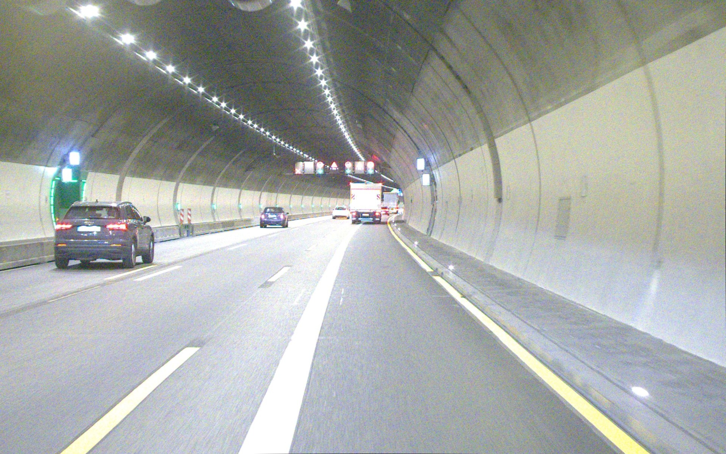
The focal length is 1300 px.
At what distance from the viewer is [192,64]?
5763 centimetres

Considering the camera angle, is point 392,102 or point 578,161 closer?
point 578,161

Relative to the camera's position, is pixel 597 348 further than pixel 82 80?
No

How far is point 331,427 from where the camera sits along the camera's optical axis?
9.24m

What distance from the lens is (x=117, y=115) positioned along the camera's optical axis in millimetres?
58592

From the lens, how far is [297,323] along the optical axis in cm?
1718

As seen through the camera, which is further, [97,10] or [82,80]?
[82,80]

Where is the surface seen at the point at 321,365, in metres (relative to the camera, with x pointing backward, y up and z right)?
(-12.74, -1.39, -0.38)

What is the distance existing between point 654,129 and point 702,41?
301cm

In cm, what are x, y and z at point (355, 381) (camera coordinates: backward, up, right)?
(-1158, -141, -5)

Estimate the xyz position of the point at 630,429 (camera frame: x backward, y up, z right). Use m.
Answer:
(-9.14, -1.46, 1.90)

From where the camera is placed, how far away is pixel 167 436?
8.99 meters

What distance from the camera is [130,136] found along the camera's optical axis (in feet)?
212

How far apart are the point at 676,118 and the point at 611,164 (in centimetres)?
402

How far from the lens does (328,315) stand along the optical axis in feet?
60.4

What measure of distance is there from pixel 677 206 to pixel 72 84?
1434 inches

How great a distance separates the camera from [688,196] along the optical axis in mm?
14048

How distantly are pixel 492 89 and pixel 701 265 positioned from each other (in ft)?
54.2

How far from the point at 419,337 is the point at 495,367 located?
267cm

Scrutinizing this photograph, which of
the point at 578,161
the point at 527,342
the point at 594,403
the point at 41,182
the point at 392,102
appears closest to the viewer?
the point at 594,403

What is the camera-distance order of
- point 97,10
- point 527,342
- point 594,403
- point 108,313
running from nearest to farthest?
1. point 594,403
2. point 527,342
3. point 108,313
4. point 97,10

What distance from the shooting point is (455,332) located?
1584cm

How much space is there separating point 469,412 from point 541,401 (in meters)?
0.84
